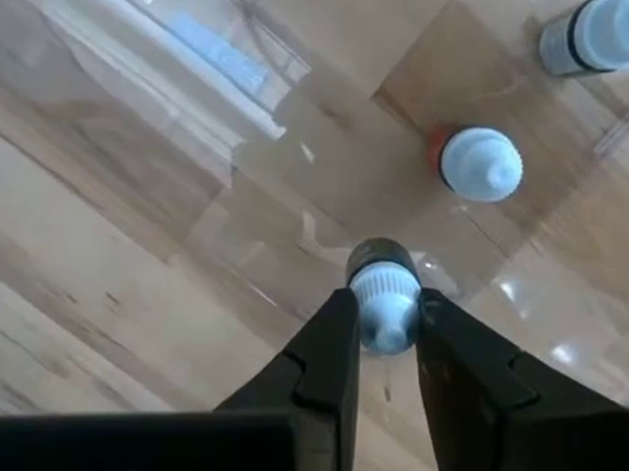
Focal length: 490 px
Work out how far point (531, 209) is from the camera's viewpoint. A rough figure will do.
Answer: 16 centimeters
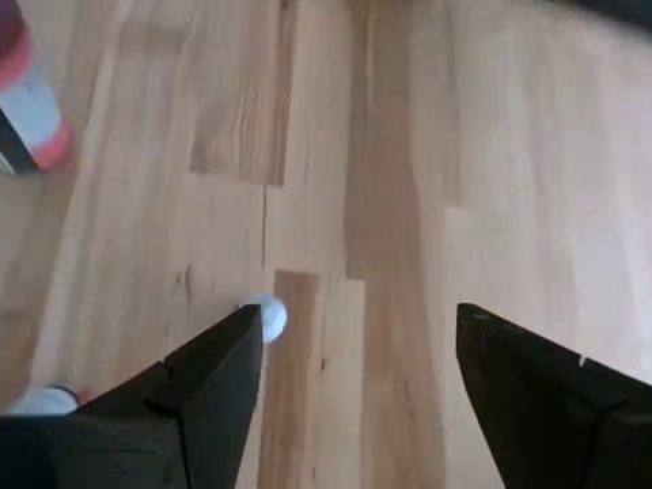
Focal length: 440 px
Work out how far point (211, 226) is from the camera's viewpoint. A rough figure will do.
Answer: 19 centimeters
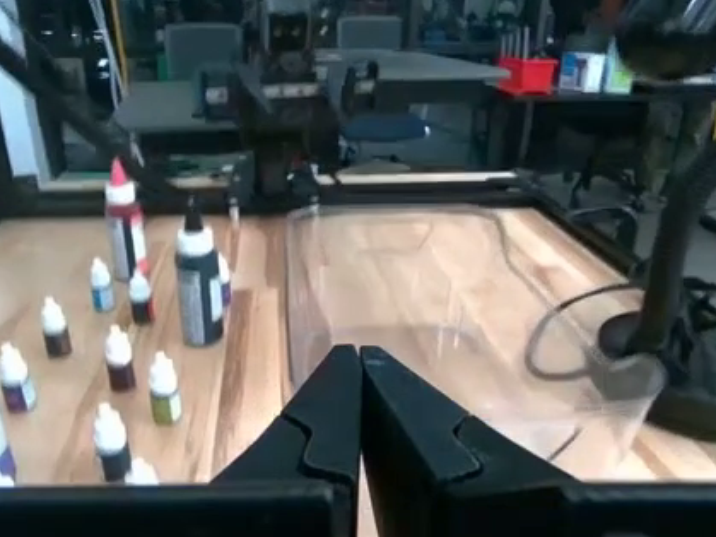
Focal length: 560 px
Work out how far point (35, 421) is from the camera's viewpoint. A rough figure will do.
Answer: 35 centimeters
